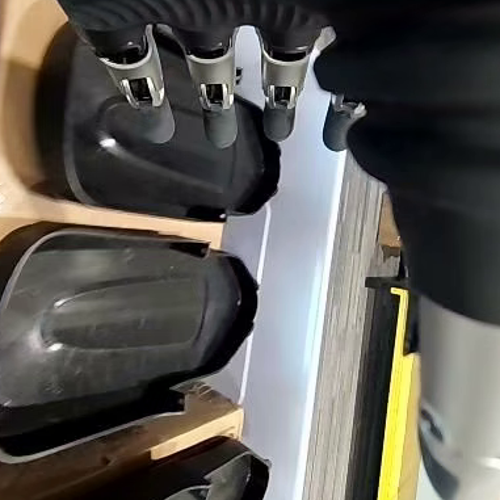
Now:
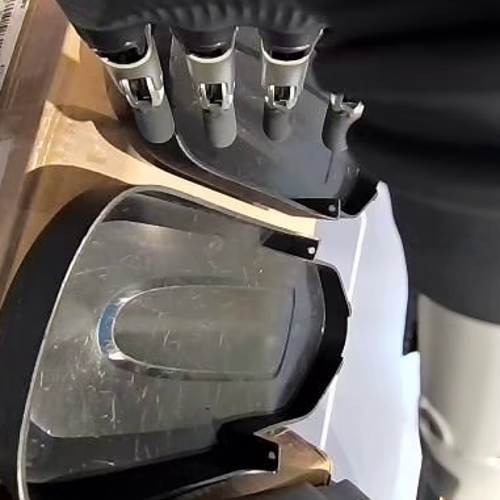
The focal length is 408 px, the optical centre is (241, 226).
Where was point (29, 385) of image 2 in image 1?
out of view
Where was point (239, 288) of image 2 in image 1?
[154, 283]
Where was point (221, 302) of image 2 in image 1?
[138, 296]
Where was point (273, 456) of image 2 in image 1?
[181, 401]
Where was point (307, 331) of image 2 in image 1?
[223, 305]
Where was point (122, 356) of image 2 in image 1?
[59, 346]
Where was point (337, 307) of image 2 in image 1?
[248, 284]
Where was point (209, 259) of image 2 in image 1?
[123, 265]
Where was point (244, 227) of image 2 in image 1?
[151, 239]
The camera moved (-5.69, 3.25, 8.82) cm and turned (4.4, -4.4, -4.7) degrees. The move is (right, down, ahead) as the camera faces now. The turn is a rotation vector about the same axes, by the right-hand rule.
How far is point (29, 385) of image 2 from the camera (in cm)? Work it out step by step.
Match in image 1: out of view, so can't triangulate
Estimated depth: about 14.8 cm
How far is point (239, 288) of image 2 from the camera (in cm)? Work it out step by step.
Match in image 1: (154, 283)
Lens distortion: small
Corrected for the turn = (154, 283) rotated by (-4.4, 4.4, 4.7) degrees = (180, 308)
Shift in x = 180 - 239 = -59 px
Pixels from centre = 180 - 241 = -61 px
Depth = (focal length * move right - pixels from centre * move ahead) / shift = (408 * (-5.69) - (-61) * 8.82) / (-59) = (-2321.52 - (-538.02)) / (-59) = -1783.5 / (-59) = 30.2 cm
